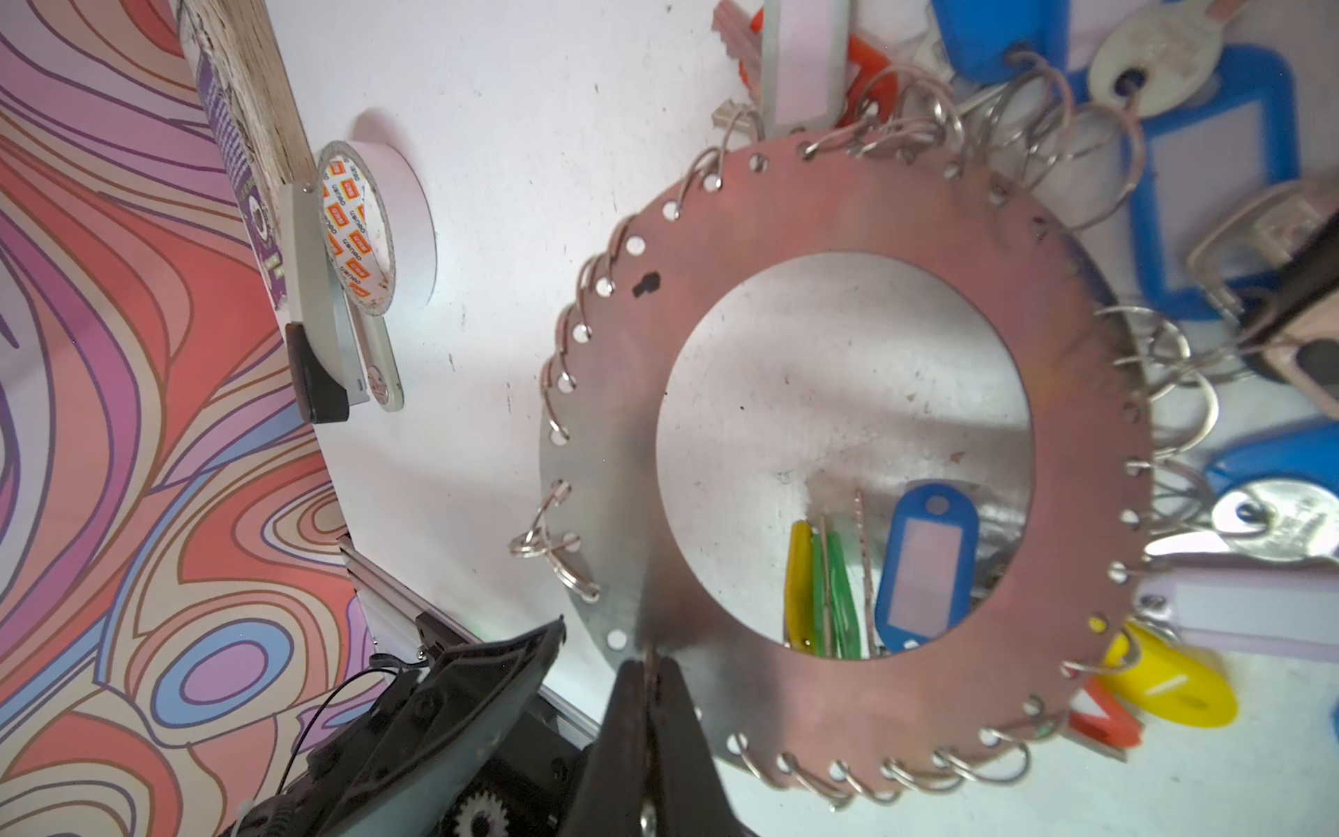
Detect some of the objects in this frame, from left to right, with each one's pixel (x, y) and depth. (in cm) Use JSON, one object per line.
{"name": "white tape roll", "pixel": [380, 241], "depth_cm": 29.9}
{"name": "silver key", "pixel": [742, 44], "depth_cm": 13.8}
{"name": "yellow plastic tool", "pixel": [798, 610], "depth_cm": 14.4}
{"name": "silver key", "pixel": [930, 54], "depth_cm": 11.4}
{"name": "metal key ring", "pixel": [994, 107], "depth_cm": 10.6}
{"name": "metal key ring", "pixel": [1042, 69], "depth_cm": 10.2}
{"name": "metal key ring", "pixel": [1130, 126], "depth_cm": 9.8}
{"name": "yellow plastic tool", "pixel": [1167, 683], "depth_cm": 11.3}
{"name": "silver key", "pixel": [1168, 52], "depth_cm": 9.2}

